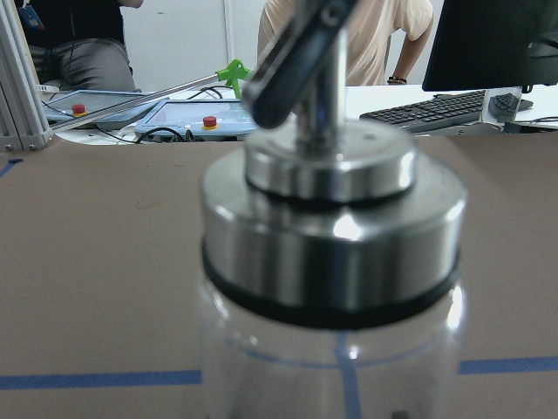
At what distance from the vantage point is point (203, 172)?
510 mm

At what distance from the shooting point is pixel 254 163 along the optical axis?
258mm

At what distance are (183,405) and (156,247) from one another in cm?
16.8

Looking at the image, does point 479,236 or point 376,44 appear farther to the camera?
point 376,44

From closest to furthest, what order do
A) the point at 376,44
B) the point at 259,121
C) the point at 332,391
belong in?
the point at 259,121 < the point at 332,391 < the point at 376,44

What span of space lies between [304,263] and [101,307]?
17.7 centimetres

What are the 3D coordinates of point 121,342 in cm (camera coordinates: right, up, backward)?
(-11.0, -9.4, -28.1)

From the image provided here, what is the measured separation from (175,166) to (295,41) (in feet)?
1.205

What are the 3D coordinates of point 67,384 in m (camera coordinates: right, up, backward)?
(-0.134, -0.111, -0.253)

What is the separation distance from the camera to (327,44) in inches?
7.59

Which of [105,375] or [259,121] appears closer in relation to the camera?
[259,121]

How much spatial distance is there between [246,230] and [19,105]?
18.27 inches

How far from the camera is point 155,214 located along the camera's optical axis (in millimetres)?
425

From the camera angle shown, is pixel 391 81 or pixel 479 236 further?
pixel 391 81

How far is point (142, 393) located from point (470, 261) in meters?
0.280

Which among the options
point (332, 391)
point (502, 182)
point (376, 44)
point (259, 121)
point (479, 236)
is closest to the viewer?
point (259, 121)

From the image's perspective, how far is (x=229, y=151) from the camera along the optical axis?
0.567m

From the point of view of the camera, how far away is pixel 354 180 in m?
0.244

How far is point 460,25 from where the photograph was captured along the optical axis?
62.9 centimetres

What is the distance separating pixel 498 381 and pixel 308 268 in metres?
0.142

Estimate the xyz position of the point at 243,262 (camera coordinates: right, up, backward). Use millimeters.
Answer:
(-22, -33, -246)

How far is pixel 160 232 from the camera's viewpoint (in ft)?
1.300

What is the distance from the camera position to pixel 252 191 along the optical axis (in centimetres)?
26.2
